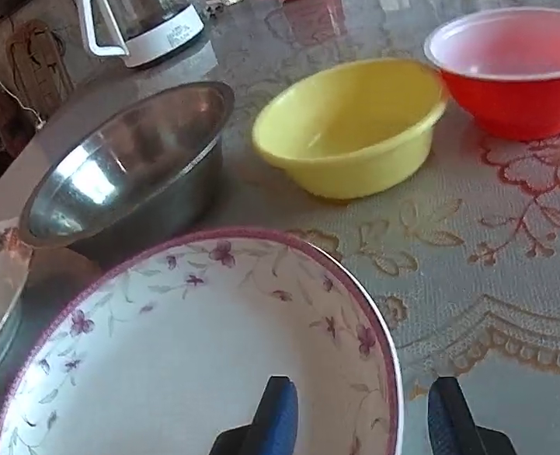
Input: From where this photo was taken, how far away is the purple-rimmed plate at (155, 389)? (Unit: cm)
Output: 20.9 cm
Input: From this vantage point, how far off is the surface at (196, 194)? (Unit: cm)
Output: 30.4 cm
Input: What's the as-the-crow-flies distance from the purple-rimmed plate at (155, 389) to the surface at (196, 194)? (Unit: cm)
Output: 13.4 cm
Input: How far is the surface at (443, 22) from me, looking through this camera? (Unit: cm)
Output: 43.0 cm
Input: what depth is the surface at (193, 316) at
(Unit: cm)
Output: 22.5 cm
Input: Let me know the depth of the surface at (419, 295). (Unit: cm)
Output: 20.9 cm
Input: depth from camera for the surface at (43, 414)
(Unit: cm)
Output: 20.4 cm
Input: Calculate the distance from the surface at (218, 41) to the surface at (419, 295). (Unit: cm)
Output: 54.2 cm
